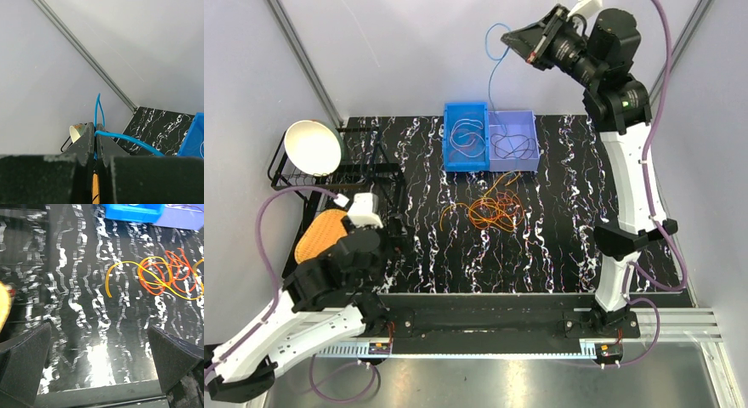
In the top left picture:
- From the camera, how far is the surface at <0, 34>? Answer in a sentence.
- It's about 645mm away.
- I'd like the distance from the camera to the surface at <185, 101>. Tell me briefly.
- Roughly 702mm.
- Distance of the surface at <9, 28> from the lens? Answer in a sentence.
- It's 660mm away.
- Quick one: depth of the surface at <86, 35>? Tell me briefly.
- Somewhere near 712mm.
